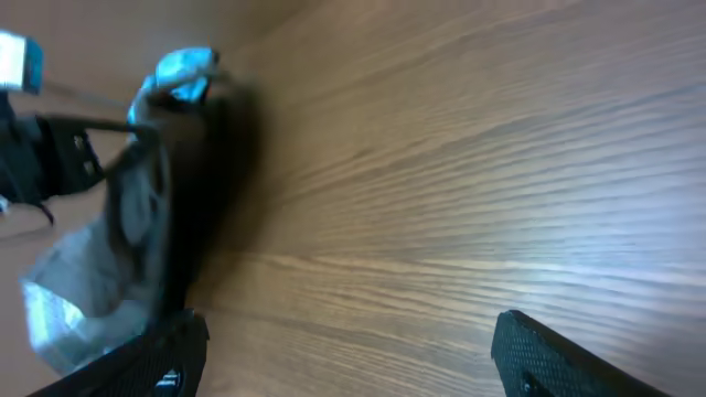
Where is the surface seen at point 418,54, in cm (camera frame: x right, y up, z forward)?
(7.4, 15.4, 38.6)

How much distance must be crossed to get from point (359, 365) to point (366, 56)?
34.6 cm

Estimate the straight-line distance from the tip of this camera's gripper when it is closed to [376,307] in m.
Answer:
0.267

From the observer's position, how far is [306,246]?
429 millimetres

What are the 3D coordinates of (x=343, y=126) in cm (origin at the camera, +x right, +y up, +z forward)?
(-0.7, 8.5, 43.3)

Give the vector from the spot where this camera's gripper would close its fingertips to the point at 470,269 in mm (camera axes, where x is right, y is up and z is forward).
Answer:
(102, -27, 208)

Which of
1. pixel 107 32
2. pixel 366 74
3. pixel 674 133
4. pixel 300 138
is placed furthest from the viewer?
pixel 107 32

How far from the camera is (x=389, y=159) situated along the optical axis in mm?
380

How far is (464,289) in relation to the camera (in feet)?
0.989

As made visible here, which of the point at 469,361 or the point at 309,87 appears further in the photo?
the point at 309,87

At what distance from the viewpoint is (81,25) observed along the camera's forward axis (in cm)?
59.7

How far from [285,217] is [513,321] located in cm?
39.8

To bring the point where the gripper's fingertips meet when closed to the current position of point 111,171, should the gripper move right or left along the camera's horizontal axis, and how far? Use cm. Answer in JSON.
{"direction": "left", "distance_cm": 20.4}

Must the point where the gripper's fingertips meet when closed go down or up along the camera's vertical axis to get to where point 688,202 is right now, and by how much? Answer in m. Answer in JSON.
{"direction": "up", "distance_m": 0.031}

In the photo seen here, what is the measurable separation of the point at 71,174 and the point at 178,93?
44.0cm

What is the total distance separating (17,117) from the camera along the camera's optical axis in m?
0.251

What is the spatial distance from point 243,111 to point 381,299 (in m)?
0.392

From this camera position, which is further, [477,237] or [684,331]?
[477,237]

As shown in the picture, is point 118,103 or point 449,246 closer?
point 449,246

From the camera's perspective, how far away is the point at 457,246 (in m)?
0.314

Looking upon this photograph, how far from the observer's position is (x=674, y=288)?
8.71 inches

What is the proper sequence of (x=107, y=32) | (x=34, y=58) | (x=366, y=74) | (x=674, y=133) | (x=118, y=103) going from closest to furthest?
(x=674, y=133) < (x=34, y=58) < (x=366, y=74) < (x=107, y=32) < (x=118, y=103)

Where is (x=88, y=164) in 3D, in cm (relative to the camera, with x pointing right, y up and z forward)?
(-21.3, 2.6, 28.9)

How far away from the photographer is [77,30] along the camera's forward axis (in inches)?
24.02

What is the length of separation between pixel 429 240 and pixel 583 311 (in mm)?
128

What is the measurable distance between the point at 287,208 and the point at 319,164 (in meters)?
0.073

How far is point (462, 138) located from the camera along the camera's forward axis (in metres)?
0.333
